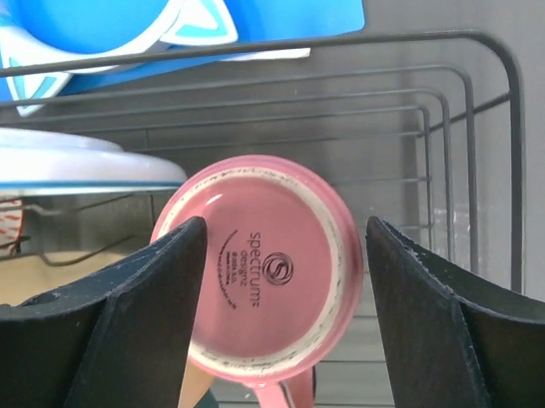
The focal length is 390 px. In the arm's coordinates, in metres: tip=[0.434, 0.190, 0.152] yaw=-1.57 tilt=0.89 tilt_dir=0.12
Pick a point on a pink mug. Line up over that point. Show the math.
Pink mug: at (283, 272)
Where the gripper would land: (286, 224)
Gap right in the image ≈ 0.001 m
Gap up in the image ≈ -0.017 m
Image right, in the arm's axes = (cos(yaw), sin(yaw)) = (cos(-1.57), sin(-1.57)) = (0.001, -1.000)
Image up, in the arm's axes = (-sin(yaw), cos(yaw)) = (1.000, 0.001)
Move = gap right × image right + gap up × image up = 0.001 × (0.001, -1.000) + (-0.017) × (1.000, 0.001) = (-0.017, -0.001) m
Target = tip + move = (0.434, 0.190) + (-0.017, -0.001) = (0.417, 0.189) m
Length of the move = √((-0.017)² + (-0.001)²) = 0.017 m
Already lined up (within 0.02 m)? 0.017 < 0.02, so yes
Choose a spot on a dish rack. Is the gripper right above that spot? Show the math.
Dish rack: at (372, 126)
Where the gripper would land: (286, 224)
Gap right in the image ≈ 0.040 m
Gap up in the image ≈ 0.053 m
Image right, in the arm's axes = (cos(yaw), sin(yaw)) = (cos(-1.57), sin(-1.57)) = (0.001, -1.000)
Image up, in the arm's axes = (-sin(yaw), cos(yaw)) = (1.000, 0.001)
Move = gap right × image right + gap up × image up = 0.040 × (0.001, -1.000) + 0.053 × (1.000, 0.001) = (0.053, -0.040) m
Target = tip + move = (0.434, 0.190) + (0.053, -0.040) = (0.487, 0.150) m
Length of the move = √(0.053² + (-0.040)²) = 0.066 m
Lined up (within 0.02 m)? 0.066 ≥ 0.02, so no
